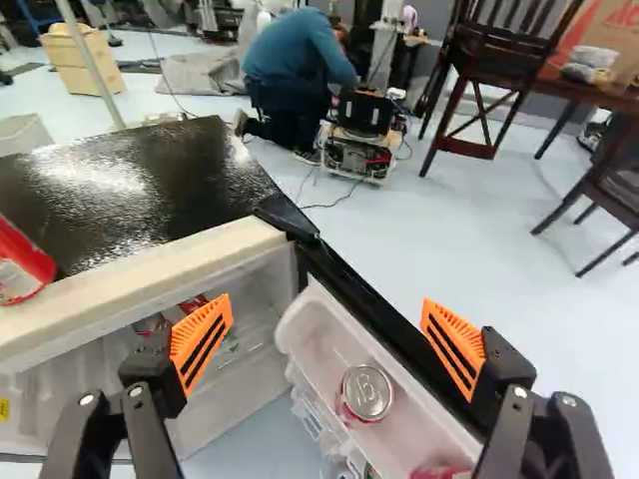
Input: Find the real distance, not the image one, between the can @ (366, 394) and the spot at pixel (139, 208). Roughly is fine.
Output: ~36 centimeters
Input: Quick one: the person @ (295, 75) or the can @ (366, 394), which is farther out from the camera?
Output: the person
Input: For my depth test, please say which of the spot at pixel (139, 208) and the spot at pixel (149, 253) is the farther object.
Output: the spot at pixel (139, 208)
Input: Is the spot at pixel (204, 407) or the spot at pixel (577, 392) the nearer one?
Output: the spot at pixel (204, 407)
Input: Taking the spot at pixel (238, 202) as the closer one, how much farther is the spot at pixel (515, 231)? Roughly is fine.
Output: ~123 centimeters
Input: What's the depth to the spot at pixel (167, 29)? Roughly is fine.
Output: ~528 centimeters
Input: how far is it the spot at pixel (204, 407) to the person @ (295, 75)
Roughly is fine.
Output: ~177 centimeters
